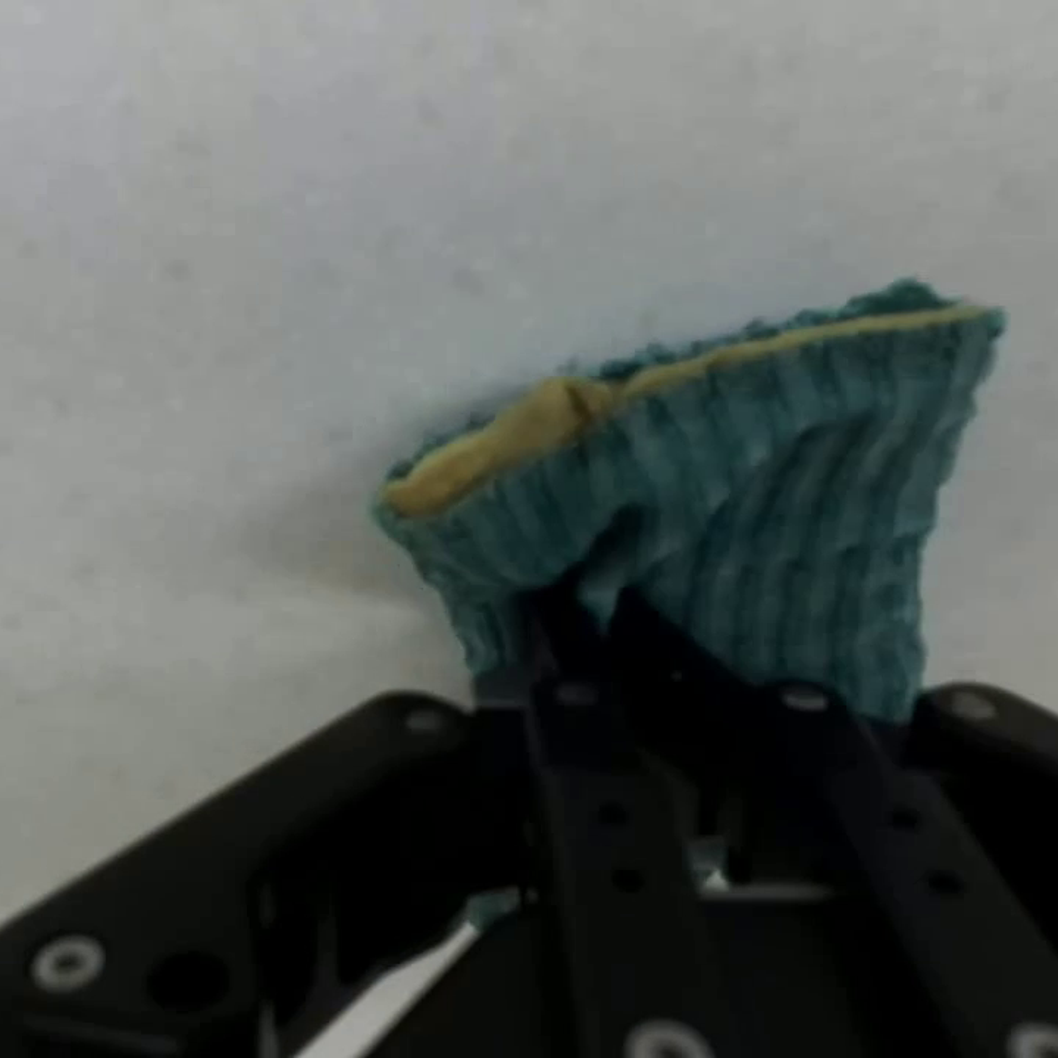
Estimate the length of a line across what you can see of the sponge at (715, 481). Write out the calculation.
Real size ≈ 7.1 cm
Edge pixels: (417, 449), (938, 506)
Size in pixels = sqrt((938 - 417)^2 + (506 - 449)^2) = 524 px
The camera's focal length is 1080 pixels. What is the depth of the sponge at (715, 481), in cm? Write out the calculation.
Depth = focal length * real size / size in pixels = 1080 * 7.1 / 524 = 14.6 cm
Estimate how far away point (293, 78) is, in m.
0.135
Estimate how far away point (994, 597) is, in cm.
17.3
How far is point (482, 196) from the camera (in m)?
0.142
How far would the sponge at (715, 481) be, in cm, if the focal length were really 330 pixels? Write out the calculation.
Depth = focal length * real size / size in pixels = 330 * 7.1 / 524 = 4.5 cm
